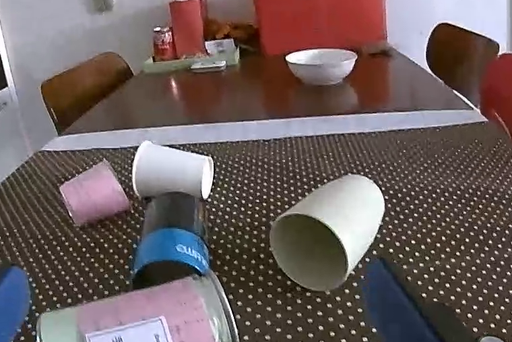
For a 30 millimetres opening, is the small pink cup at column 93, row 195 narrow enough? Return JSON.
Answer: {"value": false}
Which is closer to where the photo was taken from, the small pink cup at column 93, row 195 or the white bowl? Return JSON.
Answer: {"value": "small pink cup"}
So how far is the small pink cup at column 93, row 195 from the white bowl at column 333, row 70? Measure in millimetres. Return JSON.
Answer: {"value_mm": 632}
